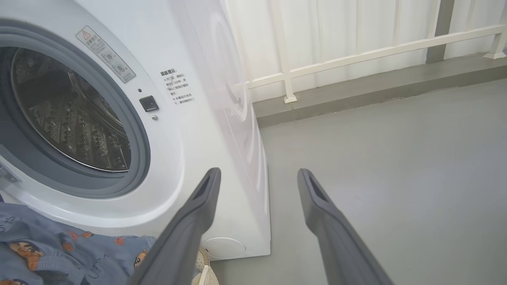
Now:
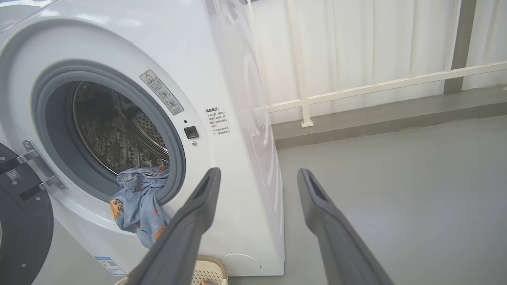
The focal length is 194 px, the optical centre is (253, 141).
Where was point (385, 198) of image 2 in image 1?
[370, 170]
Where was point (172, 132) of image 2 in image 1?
[127, 106]
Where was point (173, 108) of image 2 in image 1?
[123, 74]
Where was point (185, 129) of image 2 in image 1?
[141, 100]
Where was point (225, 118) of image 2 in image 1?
[185, 82]
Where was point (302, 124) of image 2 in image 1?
[285, 100]
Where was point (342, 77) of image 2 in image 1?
[325, 47]
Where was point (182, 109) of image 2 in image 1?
[133, 75]
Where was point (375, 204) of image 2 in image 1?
[361, 176]
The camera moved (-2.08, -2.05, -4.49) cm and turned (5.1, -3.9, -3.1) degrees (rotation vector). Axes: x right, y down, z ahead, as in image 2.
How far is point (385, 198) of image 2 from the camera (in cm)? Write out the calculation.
In image 1: (370, 170)
Lens distortion: small
Corrected for the turn = (370, 170) rotated by (-5.1, 3.9, 3.1) degrees = (389, 197)
Disparity in x = 389 - 385 = 4 px, too small to triangulate
Depth by eye ≈ 61.8 cm
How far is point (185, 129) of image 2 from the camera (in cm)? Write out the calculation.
In image 1: (141, 100)
Lens distortion: small
Corrected for the turn = (141, 100) rotated by (-5.1, 3.9, 3.1) degrees = (161, 114)
Disparity in x = 161 - 185 = -24 px
Pixels from centre = 161 - 253 = -92 px
Depth = (focal length × move right - pixels from centre × move ahead) / disparity = (194 × (-2.08) - (-92) × (-4.49)) / (-24) = (-403.52 - 413.08) / (-24) = -816.6 / (-24) = 34.0 cm
